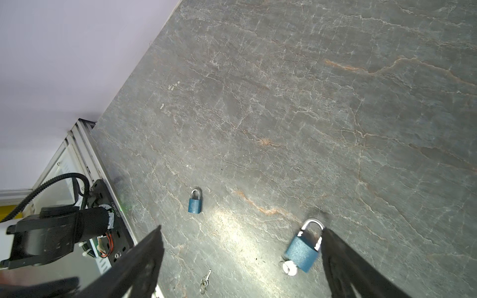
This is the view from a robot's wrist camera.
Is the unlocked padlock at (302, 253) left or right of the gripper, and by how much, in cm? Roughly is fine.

Right 9 cm

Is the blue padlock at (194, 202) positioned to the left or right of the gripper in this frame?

Left

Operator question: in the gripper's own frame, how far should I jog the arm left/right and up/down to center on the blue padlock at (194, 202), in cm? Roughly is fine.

Left 9 cm, down 16 cm

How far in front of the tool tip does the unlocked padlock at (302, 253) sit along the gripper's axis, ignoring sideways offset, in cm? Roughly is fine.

9 cm

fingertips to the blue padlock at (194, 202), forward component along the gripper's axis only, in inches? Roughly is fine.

7 in

